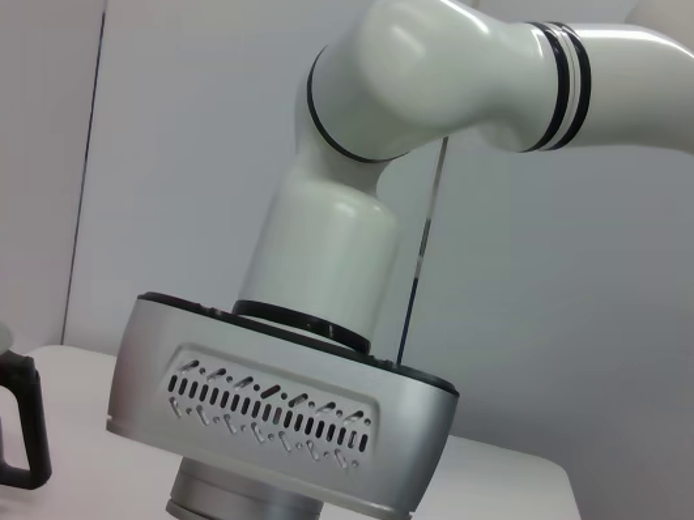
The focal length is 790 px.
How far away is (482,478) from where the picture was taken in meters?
0.759

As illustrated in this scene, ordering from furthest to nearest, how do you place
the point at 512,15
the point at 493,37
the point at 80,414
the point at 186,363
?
the point at 512,15 → the point at 80,414 → the point at 493,37 → the point at 186,363

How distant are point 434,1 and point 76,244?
26.69 inches

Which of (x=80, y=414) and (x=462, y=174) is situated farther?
(x=462, y=174)

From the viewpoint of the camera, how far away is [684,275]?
86.6 cm

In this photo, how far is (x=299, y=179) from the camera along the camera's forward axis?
36.0cm

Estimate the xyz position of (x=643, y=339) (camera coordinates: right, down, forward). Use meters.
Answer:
(0.323, 0.086, 0.880)

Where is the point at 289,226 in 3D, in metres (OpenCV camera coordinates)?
(-0.025, -0.015, 0.351)

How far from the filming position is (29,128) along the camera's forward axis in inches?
30.68

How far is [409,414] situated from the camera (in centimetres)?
29.8

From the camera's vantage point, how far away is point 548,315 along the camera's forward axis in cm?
88.4

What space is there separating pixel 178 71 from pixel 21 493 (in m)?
0.483

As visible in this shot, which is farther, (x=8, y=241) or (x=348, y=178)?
(x=8, y=241)

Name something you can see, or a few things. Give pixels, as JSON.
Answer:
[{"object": "black handle", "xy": [16, 417]}]

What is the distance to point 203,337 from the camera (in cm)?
29.8

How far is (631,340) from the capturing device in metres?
0.881

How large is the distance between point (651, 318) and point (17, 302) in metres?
0.672

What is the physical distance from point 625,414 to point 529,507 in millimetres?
235
